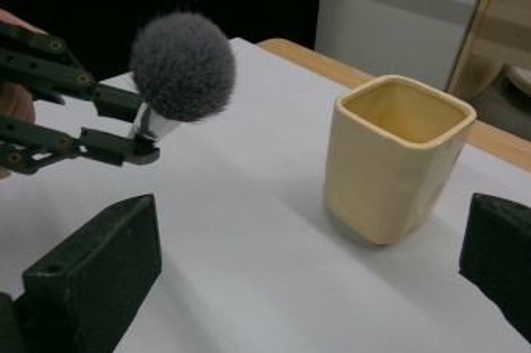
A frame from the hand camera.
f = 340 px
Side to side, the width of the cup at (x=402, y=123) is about 99 millimetres.
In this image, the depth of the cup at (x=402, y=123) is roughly 292 millimetres.
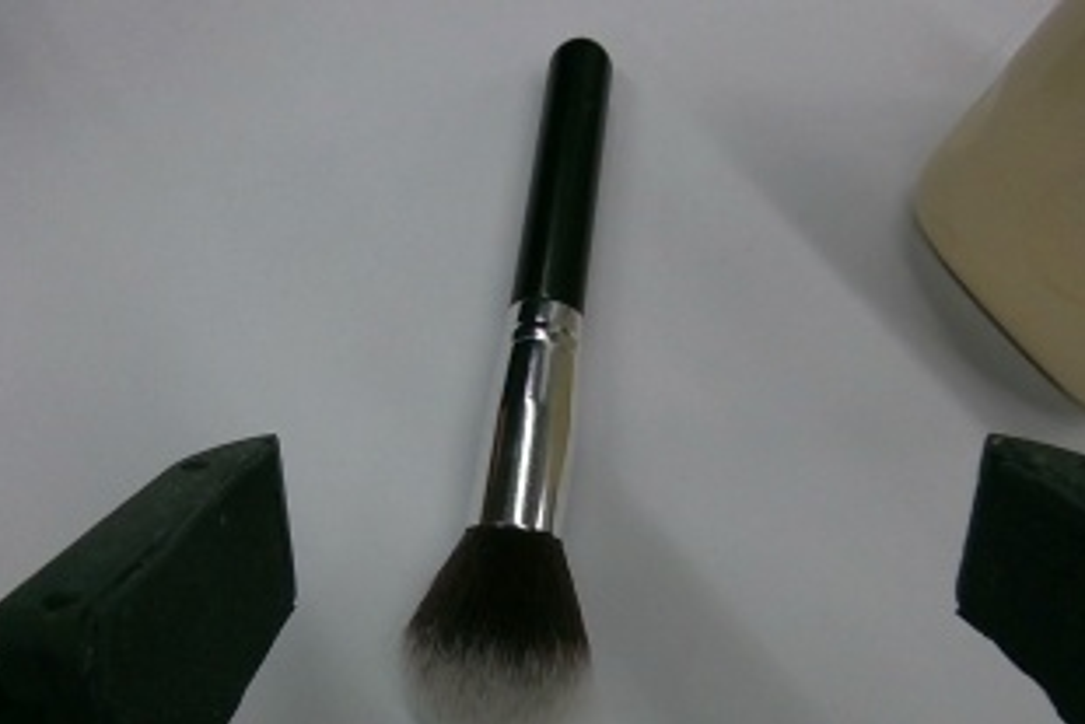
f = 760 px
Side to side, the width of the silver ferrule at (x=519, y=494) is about 14 millimetres.
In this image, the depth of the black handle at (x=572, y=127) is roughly 181 millimetres.
